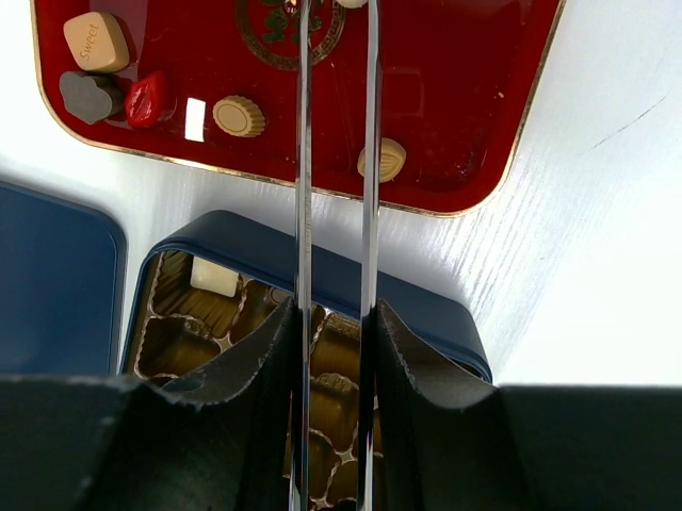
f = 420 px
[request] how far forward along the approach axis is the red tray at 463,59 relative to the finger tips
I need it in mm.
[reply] 121 millimeters
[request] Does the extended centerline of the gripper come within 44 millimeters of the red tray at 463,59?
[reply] no
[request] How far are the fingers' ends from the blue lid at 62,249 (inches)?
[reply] 8 inches
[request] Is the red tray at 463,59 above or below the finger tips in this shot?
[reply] above
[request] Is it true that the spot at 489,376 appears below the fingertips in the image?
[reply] yes
